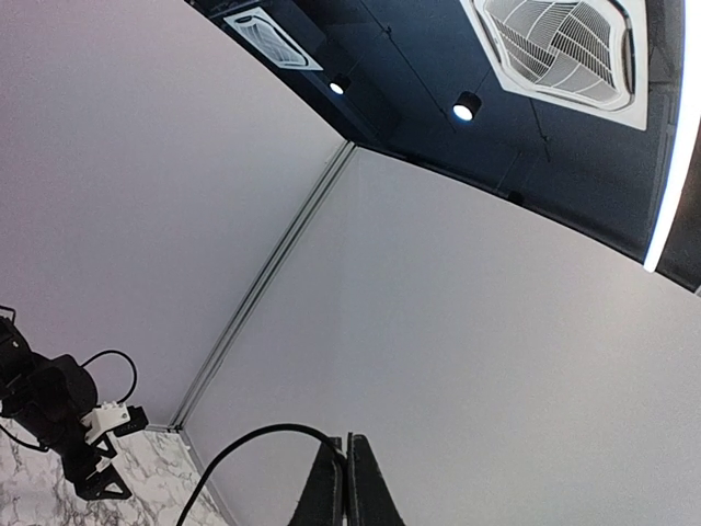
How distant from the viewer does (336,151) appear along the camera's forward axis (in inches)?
38.71

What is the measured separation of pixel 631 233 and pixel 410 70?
118.00 inches

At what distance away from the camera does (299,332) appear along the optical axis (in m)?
0.865

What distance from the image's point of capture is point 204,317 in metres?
0.929

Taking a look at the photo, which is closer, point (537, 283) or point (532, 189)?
point (537, 283)

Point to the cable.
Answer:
(246, 438)

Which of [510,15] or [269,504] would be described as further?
[510,15]

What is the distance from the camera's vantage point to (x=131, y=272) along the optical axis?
75.1cm

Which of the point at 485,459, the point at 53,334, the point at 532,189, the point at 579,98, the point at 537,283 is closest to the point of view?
the point at 485,459

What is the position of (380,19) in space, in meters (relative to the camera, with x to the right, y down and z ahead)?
(0.393, -2.418, 3.255)

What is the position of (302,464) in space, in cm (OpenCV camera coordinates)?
(-8.2, 43.2, 71.8)

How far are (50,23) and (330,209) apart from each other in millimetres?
769

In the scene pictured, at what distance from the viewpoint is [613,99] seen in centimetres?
146.5

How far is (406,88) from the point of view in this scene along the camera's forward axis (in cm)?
424.5

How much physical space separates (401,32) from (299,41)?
1029 millimetres

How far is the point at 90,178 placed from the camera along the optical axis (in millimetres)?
613

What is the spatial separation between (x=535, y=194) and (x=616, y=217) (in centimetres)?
98.2

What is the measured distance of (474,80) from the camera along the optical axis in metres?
3.415
